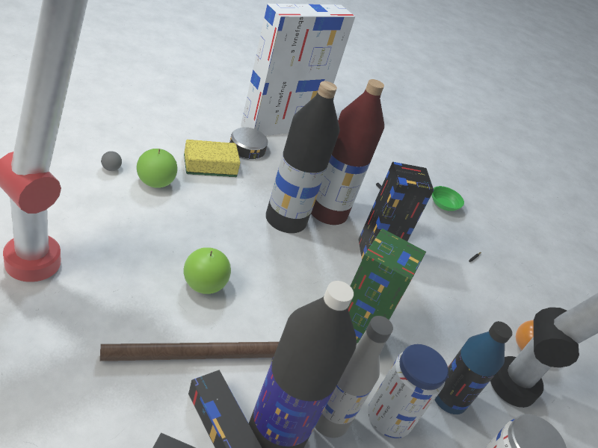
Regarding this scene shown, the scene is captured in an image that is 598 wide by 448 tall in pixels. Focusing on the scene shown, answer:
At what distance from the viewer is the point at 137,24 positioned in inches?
65.53

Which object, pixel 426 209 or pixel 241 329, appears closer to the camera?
pixel 241 329

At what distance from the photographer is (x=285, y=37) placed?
123.5cm

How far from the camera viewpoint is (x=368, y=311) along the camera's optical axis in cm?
91.6

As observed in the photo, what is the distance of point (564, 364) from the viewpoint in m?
0.905

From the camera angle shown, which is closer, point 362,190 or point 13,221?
point 13,221

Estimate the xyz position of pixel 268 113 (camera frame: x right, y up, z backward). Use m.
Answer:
(-0.071, 0.259, -1.358)

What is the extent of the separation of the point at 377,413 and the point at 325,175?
484 mm

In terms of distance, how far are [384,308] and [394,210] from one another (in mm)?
235

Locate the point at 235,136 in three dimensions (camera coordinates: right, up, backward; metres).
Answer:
(-0.142, 0.197, -1.311)

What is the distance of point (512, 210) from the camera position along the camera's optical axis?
1.436 meters

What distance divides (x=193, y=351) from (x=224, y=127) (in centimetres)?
66.1

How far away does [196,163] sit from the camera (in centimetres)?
121.0

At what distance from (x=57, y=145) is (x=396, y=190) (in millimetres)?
690

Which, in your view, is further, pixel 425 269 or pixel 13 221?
pixel 425 269

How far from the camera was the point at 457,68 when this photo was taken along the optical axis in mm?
2015

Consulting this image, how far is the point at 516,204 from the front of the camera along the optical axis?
145.9 cm
